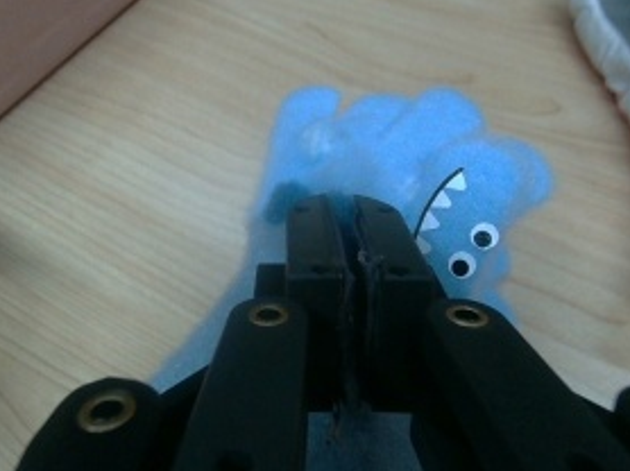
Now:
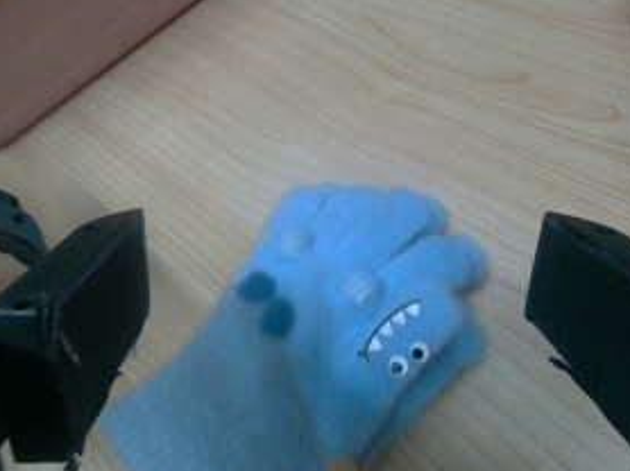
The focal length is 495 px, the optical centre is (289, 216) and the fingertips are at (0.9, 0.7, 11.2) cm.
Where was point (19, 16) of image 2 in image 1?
out of view
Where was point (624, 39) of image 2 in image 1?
[548, 39]
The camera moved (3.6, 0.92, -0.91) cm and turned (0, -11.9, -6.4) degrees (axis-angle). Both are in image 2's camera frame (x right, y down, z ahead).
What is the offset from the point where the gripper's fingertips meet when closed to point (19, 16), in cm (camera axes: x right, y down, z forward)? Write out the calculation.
In image 1: out of view, so can't triangulate
Depth by eye ≈ 24.1 cm
Right of the camera ≈ -13.3 cm
Down from the camera ≈ -9.9 cm
From the fingertips = (right, down, depth) − fingertips = (-13.3, -9.9, 24.1) − (0.9, 0.7, 11.2) = (-14.2, -10.6, 12.9) cm
Between the fingers? no
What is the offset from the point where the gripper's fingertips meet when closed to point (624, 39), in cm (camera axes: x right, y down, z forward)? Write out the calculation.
In image 1: (548, 39)
Lens distortion: small
With the camera's turn undone = (548, 39) rotated by (0, 11.9, 6.4) degrees = (720, 53)
Disparity in x = 720 − 624 = 96 px
Pixels from centre = 720 − 289 = 431 px
Depth = (focal length × move right − pixels from centre × move ahead) / disparity = (495 × 3.6 − 431 × (-0.91)) / 96 = (1782 − (-392.21)) / 96 = 2174.21 / 96 = 22.6 cm
Right of the camera ≈ 15.5 cm
Down from the camera ≈ -8.2 cm
From the fingertips = (right, down, depth) − fingertips = (15.5, -8.2, 22.6) − (0.9, 0.7, 11.2) = (14.6, -8.9, 11.4) cm
Between the fingers? no
